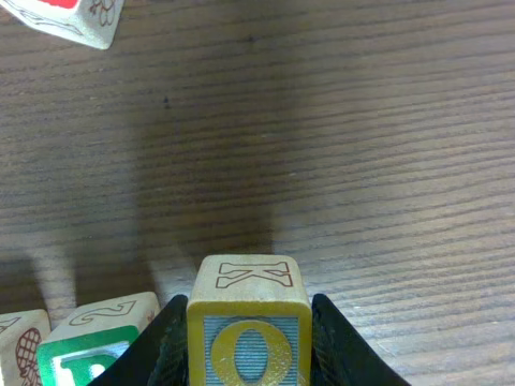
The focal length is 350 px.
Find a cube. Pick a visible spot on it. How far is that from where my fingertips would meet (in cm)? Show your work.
Where the fingertips would meet: at (239, 316), depth ~ 9.5 cm
Cube: at (248, 306), depth ~ 7.9 cm
Forward = object depth - fingertip depth = 7.9 - 9.5 = -1.6 cm
Right of the fingertips ~ 0.2 cm
Down from the fingertips ~ -0.8 cm
Straight-line distance = sqrt(forward**2 + right**2 + down**2) = sqrt((-1.6)**2 + 0.2**2 + (-0.8)**2) = 1.8 cm
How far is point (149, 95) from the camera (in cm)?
12.5
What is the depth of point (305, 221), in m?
0.132
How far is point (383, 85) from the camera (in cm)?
13.2
